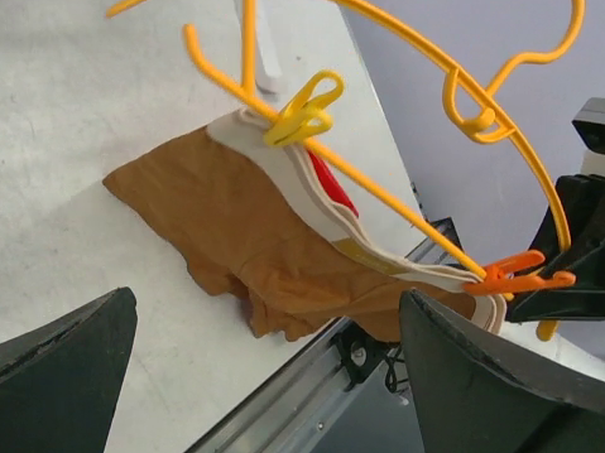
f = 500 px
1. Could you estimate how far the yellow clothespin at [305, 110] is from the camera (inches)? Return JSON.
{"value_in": 10.2}
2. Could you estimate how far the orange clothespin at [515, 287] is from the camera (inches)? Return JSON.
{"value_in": 13.4}
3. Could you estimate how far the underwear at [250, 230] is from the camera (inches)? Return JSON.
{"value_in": 14.2}
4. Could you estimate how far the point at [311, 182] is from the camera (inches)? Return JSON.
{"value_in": 11.5}
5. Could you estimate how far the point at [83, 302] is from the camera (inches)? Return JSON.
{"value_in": 14.7}
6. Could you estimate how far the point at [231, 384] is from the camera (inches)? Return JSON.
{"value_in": 18.0}
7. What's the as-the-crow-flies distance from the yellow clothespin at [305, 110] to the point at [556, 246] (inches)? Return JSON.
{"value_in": 9.4}
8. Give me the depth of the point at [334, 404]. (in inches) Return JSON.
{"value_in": 22.0}
